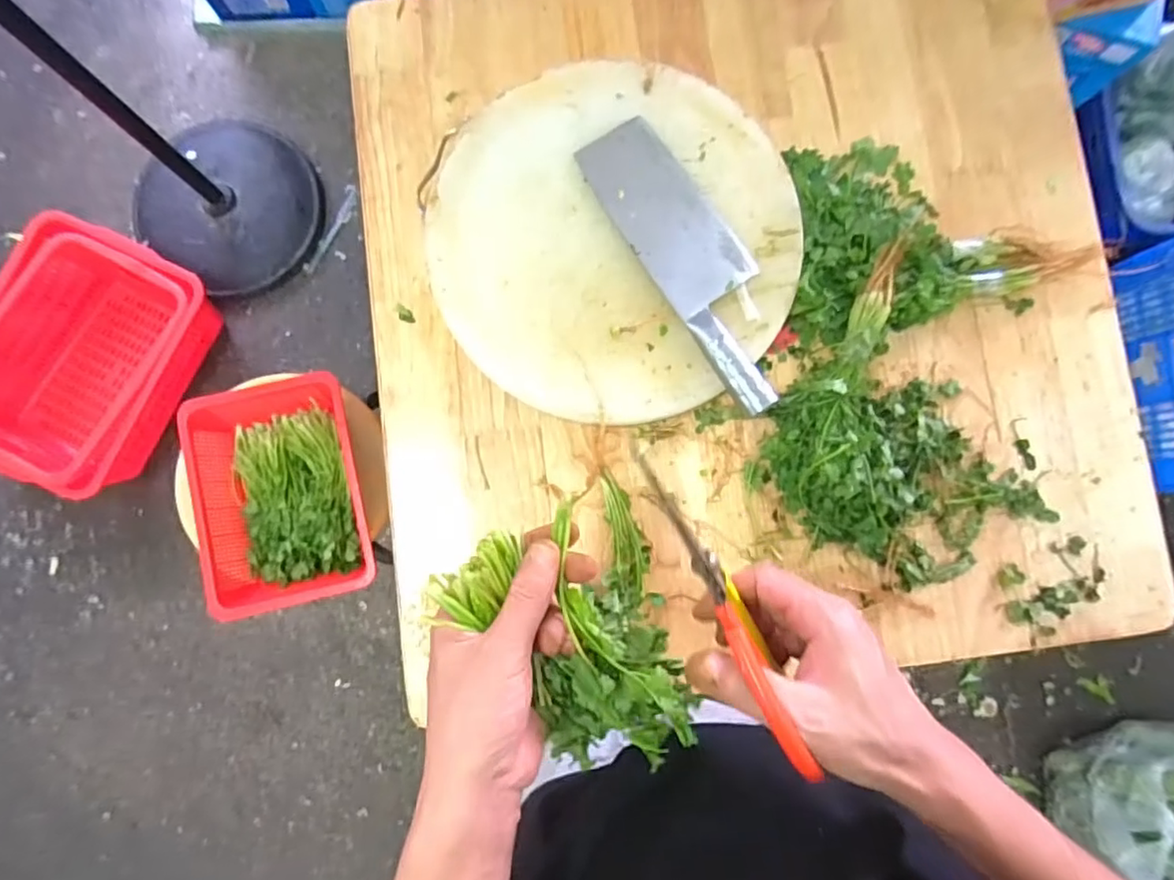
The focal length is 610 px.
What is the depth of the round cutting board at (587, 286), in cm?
61.7
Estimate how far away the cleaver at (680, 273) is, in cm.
59.2
